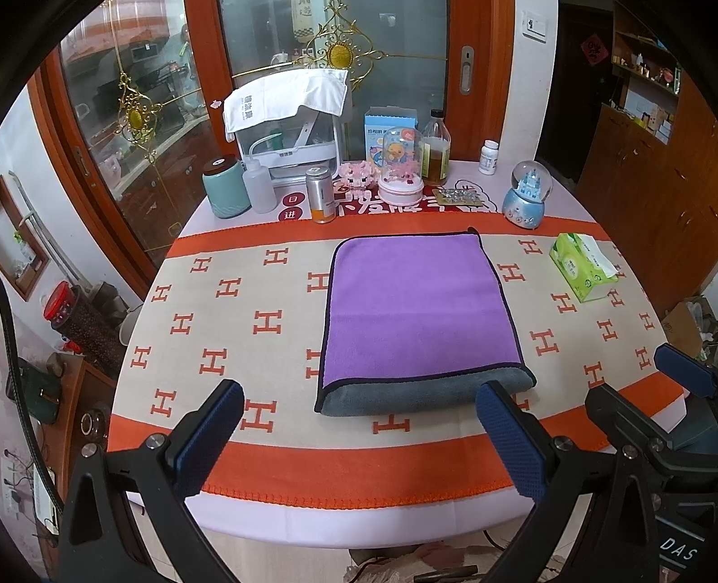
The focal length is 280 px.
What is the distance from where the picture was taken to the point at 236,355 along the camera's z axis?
15.17 inches

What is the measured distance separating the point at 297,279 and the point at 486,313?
1.055 feet

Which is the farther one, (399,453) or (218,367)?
(218,367)

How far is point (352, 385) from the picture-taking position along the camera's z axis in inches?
13.28

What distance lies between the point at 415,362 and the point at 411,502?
18.7 cm

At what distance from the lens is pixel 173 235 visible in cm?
99.5

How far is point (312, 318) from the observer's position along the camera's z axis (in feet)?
1.38

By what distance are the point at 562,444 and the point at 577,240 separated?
546mm

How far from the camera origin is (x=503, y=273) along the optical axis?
0.47 m

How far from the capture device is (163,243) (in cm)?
101.7

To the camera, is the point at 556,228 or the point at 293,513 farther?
the point at 556,228

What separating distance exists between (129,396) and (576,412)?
0.73 metres

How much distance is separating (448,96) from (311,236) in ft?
1.93

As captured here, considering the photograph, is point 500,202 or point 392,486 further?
point 500,202

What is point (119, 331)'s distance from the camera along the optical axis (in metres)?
1.13

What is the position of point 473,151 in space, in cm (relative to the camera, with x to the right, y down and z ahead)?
(36.9, -45.8, 76.8)

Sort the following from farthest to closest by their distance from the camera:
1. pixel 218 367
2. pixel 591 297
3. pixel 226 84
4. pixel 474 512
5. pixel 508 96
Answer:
1. pixel 508 96
2. pixel 226 84
3. pixel 591 297
4. pixel 218 367
5. pixel 474 512

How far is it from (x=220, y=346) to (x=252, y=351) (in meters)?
0.06

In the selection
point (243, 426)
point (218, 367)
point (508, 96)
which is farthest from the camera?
point (508, 96)

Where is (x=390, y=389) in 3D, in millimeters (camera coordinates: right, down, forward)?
(40, 122, 330)

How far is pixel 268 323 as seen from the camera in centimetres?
42.0

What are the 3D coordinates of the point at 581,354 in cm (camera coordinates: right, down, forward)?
(37.4, 10.0, 34.8)

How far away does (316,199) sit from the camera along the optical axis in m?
0.53
